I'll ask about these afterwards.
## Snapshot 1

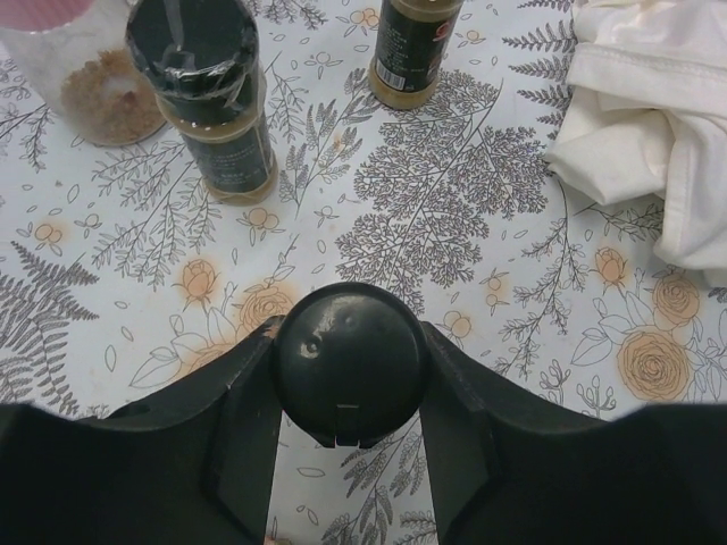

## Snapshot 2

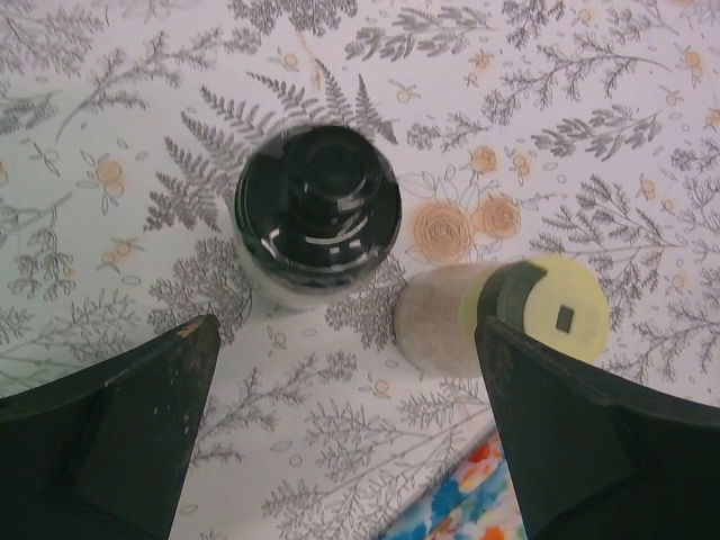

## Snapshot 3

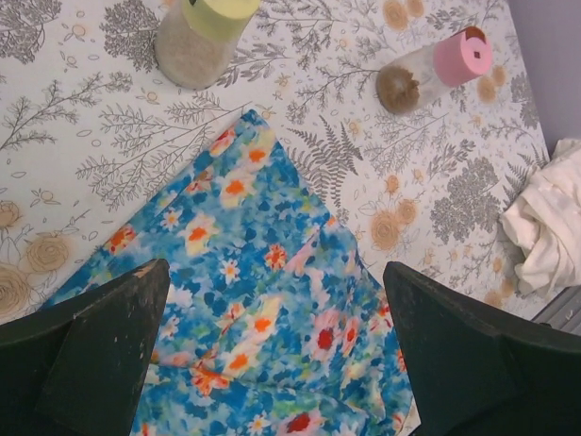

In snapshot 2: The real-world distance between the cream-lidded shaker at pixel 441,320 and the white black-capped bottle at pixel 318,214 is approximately 3.8 inches.
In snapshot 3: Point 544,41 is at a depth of 23.3 inches.
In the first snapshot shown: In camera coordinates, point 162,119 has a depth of 9.5 inches.
